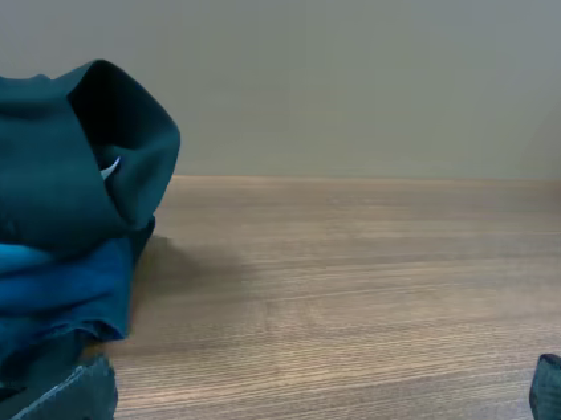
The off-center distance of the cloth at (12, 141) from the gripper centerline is 19.1 cm left.
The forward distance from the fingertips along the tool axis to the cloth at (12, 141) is 18.4 cm.
